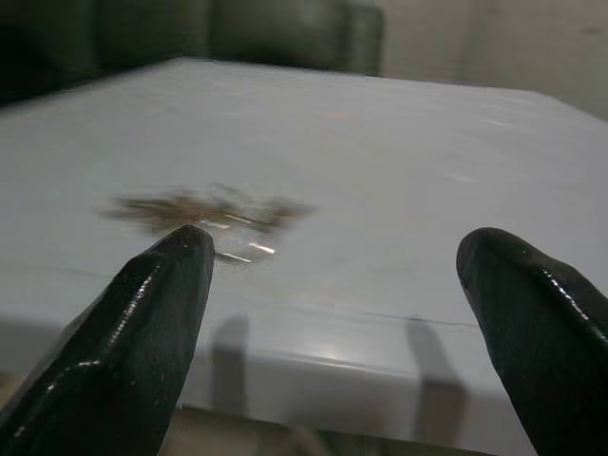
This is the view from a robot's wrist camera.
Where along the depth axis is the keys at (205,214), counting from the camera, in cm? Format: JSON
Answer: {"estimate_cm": 25.6}
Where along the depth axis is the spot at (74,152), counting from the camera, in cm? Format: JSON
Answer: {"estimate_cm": 35.1}
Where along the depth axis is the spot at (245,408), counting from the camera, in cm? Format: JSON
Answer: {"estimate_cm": 18.1}
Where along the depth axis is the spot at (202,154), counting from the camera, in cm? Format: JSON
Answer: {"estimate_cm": 36.2}
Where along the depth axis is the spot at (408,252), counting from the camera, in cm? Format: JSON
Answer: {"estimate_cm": 23.0}
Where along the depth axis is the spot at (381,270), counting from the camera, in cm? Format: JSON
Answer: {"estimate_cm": 21.4}
